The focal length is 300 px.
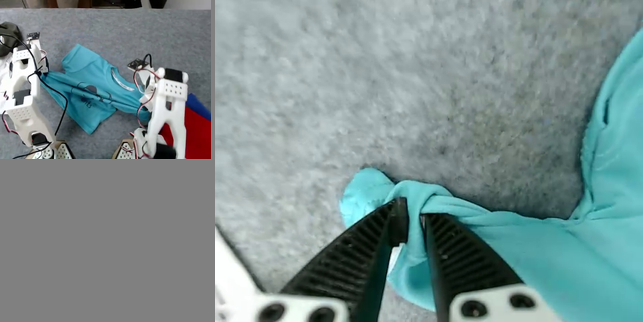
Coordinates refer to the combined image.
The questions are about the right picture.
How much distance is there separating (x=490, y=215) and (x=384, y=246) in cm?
4.5

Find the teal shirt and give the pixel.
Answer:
(536, 249)

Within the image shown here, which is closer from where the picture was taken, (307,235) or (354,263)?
(354,263)

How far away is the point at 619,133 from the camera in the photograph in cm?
11.8

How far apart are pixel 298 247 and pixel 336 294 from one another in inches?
3.05

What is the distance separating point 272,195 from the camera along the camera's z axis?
13.6cm

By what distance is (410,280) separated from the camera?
128 mm

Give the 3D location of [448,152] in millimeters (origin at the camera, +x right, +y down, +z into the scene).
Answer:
(12, -2, 129)

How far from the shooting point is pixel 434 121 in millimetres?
125

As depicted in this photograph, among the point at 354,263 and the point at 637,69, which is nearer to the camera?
the point at 354,263

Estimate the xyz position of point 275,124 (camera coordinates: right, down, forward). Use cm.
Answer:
(-5.9, -1.3, 12.4)

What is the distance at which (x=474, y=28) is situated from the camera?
0.113m

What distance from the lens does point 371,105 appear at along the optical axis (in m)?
0.122

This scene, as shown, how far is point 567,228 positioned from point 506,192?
0.029m

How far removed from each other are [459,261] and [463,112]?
0.194 feet

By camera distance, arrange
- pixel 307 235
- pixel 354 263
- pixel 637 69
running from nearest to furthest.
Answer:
pixel 354 263
pixel 637 69
pixel 307 235

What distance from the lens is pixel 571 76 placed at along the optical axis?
11.9cm

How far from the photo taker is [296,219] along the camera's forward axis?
0.140 m
